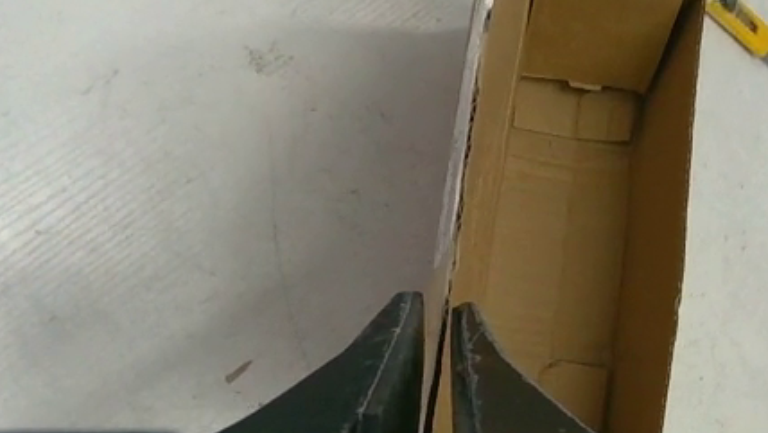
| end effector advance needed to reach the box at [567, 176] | 15.1 centimeters |
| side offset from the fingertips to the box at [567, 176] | 5.4 centimeters to the right |
